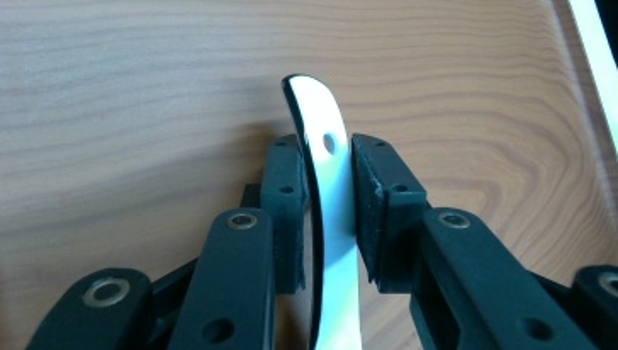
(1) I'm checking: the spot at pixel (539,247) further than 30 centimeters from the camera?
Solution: Nope.
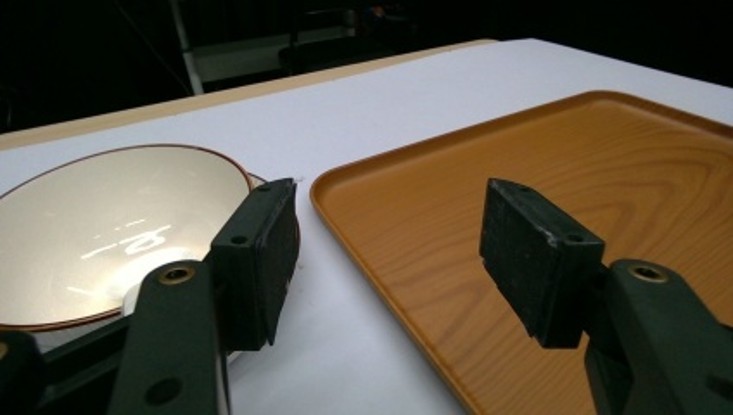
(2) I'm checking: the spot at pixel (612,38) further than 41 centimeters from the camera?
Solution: Yep.
